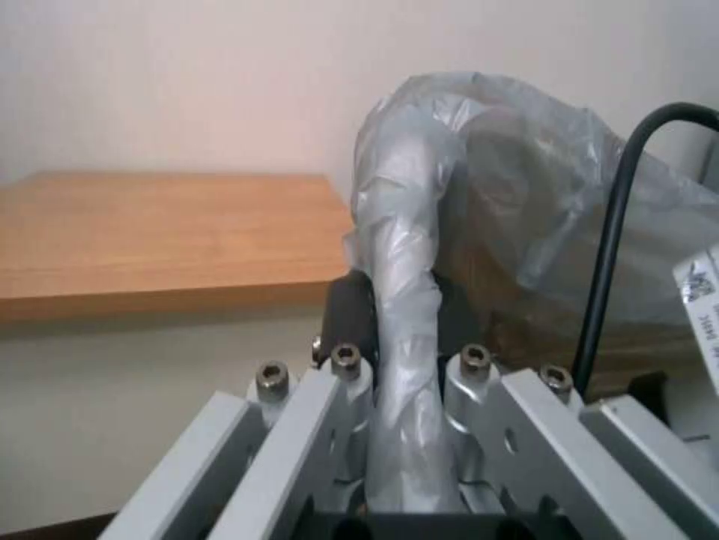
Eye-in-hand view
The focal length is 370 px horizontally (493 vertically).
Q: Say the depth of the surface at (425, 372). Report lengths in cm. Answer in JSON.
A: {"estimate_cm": 9.9}
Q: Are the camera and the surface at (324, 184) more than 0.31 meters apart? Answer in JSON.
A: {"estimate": true}
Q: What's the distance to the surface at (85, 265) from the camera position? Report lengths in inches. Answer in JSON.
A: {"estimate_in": 10.7}
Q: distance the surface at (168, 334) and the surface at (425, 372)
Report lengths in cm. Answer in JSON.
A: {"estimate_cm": 23.3}
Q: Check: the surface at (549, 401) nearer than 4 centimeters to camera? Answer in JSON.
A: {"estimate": false}
